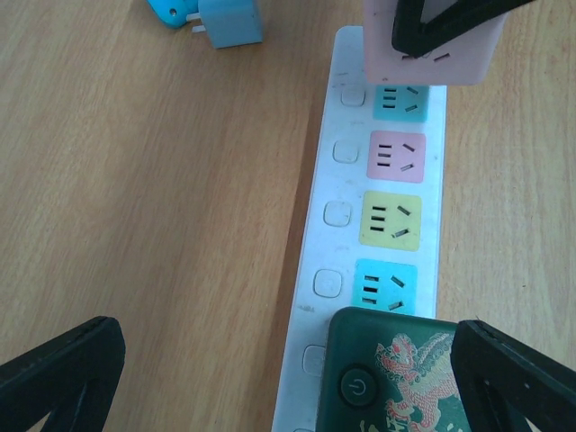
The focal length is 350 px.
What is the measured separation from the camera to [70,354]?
0.239 ft

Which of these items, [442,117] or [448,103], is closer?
[442,117]

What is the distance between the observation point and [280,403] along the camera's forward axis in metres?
0.184

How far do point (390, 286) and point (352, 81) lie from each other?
0.138 meters

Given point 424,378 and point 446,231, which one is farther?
point 446,231

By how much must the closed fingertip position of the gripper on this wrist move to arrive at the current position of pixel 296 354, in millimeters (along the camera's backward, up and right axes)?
(-95, -43, 6)

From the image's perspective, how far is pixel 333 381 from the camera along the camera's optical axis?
13.2 cm

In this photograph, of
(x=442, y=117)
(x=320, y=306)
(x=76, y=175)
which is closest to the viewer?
(x=320, y=306)

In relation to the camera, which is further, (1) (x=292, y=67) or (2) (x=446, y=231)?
(1) (x=292, y=67)

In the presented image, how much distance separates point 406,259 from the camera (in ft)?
0.649

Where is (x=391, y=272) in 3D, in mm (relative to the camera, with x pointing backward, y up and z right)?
(-197, -33, 60)

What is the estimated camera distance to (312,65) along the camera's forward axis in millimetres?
283

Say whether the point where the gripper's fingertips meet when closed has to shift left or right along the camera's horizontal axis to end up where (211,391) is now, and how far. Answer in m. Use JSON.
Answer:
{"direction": "left", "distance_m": 0.047}

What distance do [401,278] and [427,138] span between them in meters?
0.090

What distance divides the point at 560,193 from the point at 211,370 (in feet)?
0.830

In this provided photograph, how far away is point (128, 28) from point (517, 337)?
1.288 ft

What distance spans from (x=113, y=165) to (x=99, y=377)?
9.11 inches

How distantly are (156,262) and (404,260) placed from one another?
0.168 metres

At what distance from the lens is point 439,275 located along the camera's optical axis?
0.728ft

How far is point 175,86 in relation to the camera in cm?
29.6

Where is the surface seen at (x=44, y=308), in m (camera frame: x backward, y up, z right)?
(-0.252, -0.069, -0.174)

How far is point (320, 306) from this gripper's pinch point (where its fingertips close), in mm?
105

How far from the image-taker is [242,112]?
279 mm

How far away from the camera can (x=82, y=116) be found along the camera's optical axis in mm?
301

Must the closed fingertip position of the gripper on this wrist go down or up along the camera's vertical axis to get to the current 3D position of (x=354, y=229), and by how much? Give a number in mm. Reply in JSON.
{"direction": "up", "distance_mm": 25}

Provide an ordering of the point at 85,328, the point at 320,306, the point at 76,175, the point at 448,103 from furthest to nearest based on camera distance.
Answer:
1. the point at 76,175
2. the point at 448,103
3. the point at 320,306
4. the point at 85,328

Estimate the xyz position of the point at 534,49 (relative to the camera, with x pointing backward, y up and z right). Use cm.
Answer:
(-26.1, 12.3, 18.6)
